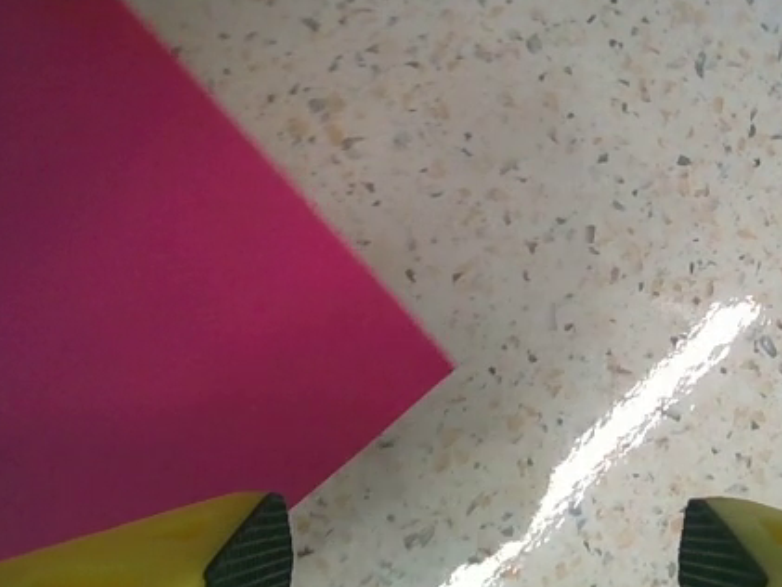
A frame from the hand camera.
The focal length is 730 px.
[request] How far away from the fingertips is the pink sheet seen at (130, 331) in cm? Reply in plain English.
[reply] 6.7 centimeters in a straight line.
